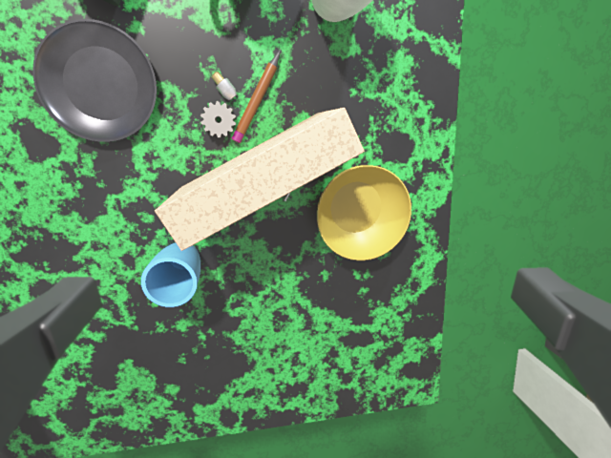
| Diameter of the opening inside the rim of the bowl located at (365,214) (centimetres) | 13.4 cm |
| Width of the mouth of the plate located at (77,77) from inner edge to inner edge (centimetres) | 13.7 cm |
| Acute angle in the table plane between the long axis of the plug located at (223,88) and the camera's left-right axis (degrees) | 52° |
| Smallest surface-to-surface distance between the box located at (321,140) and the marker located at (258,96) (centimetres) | 1.5 cm |
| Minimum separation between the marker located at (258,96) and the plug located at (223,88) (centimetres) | 1.8 cm |
